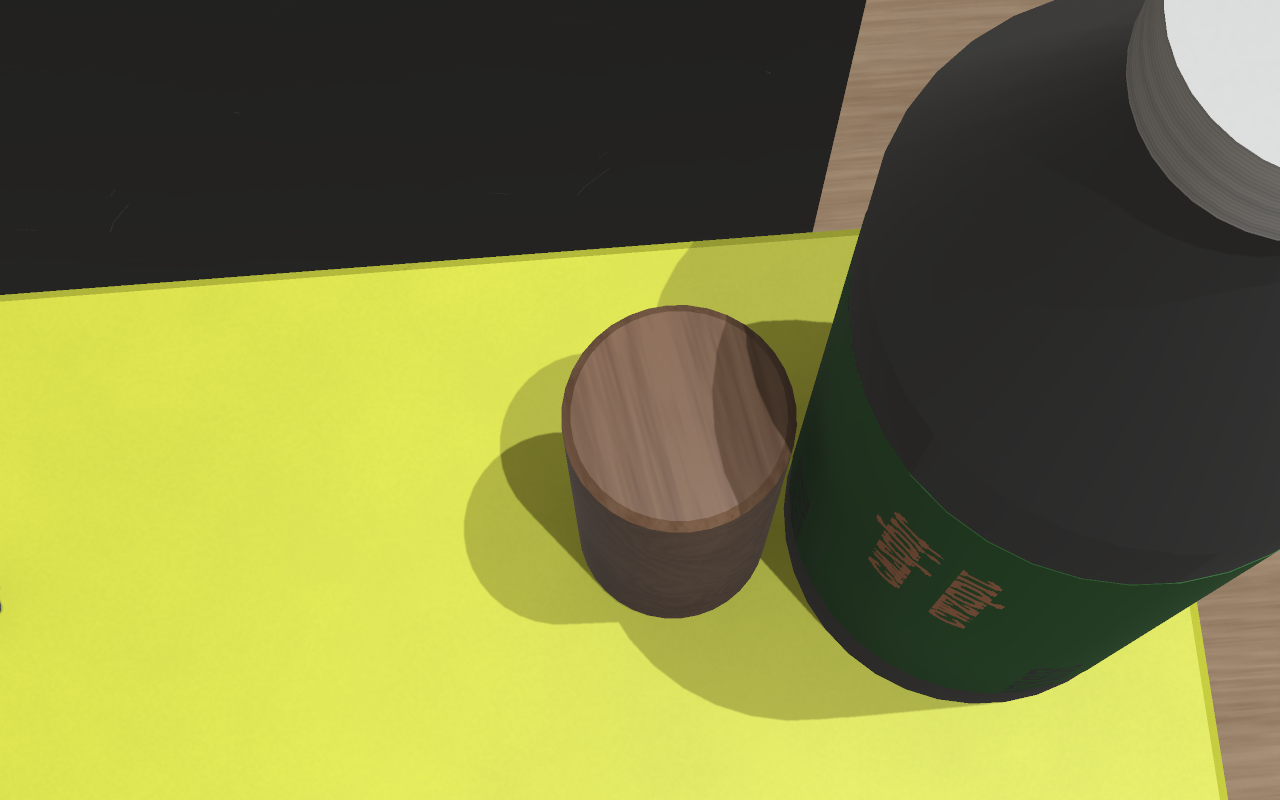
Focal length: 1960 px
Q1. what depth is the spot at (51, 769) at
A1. 0.332 m

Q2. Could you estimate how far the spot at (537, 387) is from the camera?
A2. 0.350 m

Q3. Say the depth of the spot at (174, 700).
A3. 0.335 m

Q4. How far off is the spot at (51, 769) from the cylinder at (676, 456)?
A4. 0.134 m

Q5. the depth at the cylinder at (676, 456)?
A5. 0.269 m

